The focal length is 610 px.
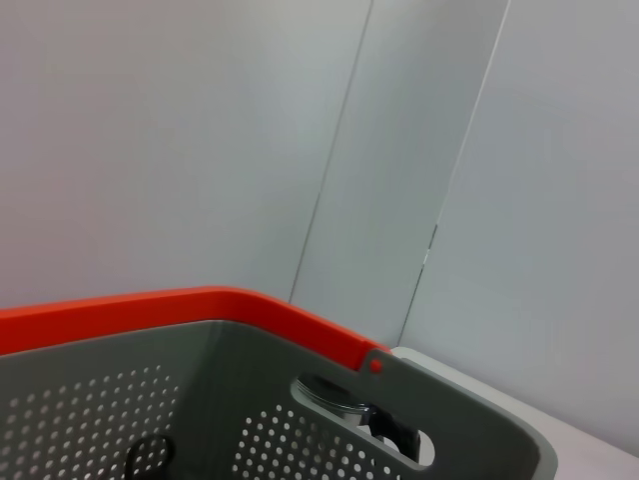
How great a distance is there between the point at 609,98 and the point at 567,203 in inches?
6.02

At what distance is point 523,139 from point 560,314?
0.264 m

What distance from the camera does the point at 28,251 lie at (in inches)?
15.38

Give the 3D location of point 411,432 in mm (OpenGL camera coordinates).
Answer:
(81, -155, -504)

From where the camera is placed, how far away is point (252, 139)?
0.526 meters

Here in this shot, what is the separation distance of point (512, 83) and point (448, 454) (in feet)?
2.206

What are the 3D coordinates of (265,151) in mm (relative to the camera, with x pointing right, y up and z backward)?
(-43, 84, -549)

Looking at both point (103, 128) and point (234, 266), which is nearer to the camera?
point (103, 128)

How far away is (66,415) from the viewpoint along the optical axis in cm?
37.1

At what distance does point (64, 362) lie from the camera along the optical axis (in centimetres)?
35.6

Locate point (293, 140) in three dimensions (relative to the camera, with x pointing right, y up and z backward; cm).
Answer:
(-1.9, 9.9, -57.7)

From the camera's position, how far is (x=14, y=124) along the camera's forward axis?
0.351 m

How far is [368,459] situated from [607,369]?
0.597m

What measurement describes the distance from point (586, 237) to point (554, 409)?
0.263 m

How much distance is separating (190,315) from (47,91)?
0.170 metres

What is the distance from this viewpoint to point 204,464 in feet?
1.545

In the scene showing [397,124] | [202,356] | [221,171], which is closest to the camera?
[202,356]

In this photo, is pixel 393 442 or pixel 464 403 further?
pixel 393 442

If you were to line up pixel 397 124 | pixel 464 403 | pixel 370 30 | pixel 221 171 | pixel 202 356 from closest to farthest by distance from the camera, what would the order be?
pixel 464 403 < pixel 202 356 < pixel 221 171 < pixel 370 30 < pixel 397 124

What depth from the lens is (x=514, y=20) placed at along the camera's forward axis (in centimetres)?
89.9

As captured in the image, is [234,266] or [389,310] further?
[389,310]

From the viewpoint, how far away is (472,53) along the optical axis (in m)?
0.853

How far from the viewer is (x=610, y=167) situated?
33.62 inches
